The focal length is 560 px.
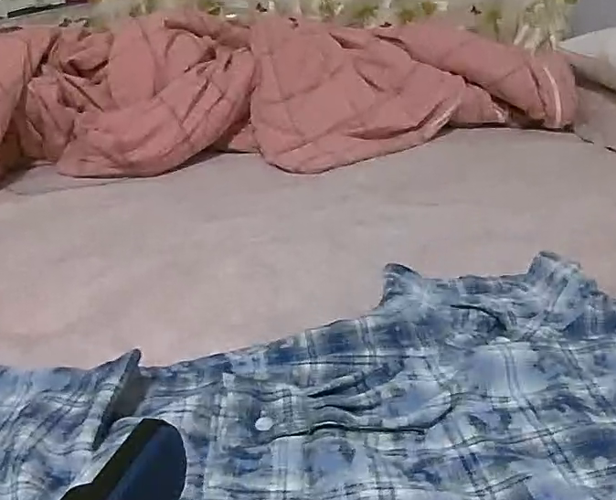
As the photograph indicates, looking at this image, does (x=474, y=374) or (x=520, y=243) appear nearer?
(x=474, y=374)

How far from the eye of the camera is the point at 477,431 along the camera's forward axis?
1.006 feet

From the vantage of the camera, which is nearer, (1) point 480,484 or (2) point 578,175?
(1) point 480,484

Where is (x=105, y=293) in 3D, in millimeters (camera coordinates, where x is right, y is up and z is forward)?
(-202, -42, 530)

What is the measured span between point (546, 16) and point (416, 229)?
881 mm

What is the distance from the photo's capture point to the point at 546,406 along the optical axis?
0.32 m

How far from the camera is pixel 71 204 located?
0.81 m

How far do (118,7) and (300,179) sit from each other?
702mm

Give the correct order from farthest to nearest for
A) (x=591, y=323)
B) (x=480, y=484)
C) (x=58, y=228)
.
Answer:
(x=58, y=228) > (x=591, y=323) > (x=480, y=484)

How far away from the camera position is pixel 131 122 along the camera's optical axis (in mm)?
943

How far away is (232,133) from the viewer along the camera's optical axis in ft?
3.40

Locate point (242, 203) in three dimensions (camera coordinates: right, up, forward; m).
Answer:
(-0.091, 0.064, 0.770)

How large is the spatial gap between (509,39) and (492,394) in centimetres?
114.1

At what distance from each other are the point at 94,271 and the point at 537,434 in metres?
0.47

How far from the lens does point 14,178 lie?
0.99 metres

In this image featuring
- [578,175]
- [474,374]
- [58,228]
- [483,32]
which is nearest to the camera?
[474,374]

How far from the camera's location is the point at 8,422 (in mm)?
325

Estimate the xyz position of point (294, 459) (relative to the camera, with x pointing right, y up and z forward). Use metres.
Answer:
(-0.011, -0.117, 0.302)

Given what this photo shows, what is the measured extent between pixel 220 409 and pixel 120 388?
68 mm

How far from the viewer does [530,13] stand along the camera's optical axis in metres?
1.18

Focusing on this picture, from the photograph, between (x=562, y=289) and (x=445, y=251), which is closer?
(x=562, y=289)

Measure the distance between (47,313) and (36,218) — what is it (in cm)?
31.5

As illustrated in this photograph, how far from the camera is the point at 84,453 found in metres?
0.30
